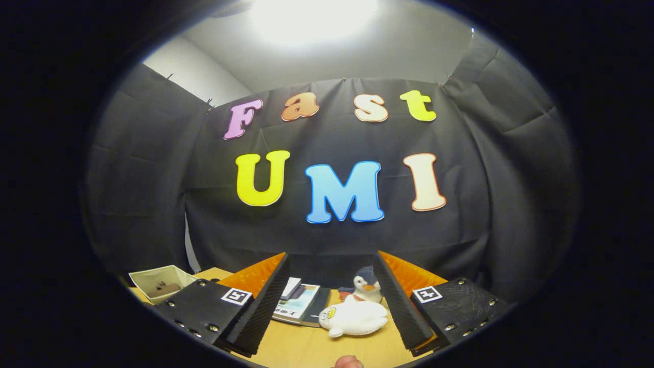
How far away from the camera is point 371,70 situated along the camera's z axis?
1543 millimetres

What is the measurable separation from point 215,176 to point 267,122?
0.49 metres

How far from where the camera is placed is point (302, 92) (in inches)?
33.80

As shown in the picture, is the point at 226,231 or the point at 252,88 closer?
the point at 226,231

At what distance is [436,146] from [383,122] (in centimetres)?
29.0

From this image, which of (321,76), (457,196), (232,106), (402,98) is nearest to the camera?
(457,196)

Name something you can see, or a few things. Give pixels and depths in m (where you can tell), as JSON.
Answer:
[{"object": "wooden table", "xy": [302, 350]}, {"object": "small penguin toy", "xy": [367, 284], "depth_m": 0.383}, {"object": "open pale box", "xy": [159, 277]}, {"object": "white seal plush toy", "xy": [354, 317]}]

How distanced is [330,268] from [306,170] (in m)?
0.51

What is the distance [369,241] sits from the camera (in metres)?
0.65

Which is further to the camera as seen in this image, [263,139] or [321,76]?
[321,76]

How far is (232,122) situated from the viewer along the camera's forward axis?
0.91m

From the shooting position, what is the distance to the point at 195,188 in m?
0.85

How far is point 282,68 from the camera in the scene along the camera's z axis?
1.67 meters

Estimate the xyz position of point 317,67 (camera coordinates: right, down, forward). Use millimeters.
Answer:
(-206, -1883, 1634)

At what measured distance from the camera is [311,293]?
1.484ft

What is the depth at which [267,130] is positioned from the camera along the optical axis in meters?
0.84

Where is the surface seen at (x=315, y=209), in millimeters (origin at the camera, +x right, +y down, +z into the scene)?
(-75, 94, 711)

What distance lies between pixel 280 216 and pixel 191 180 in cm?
79.4
